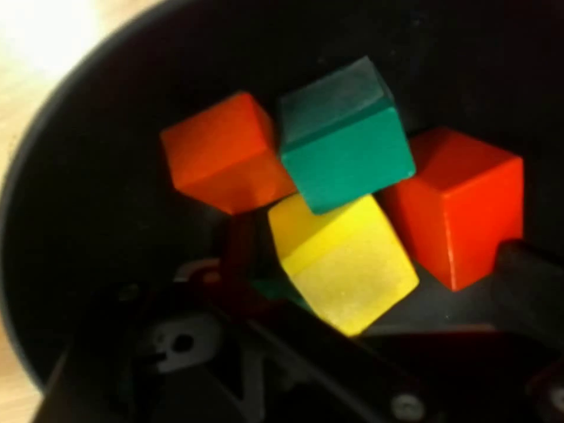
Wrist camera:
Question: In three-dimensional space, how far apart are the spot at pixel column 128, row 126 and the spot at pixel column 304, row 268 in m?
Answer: ~0.069 m

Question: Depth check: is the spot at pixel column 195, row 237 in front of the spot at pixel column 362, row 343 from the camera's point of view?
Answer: no

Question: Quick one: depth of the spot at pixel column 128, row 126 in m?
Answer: ~0.128 m

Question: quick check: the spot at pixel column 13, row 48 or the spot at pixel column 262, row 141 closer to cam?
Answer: the spot at pixel column 262, row 141

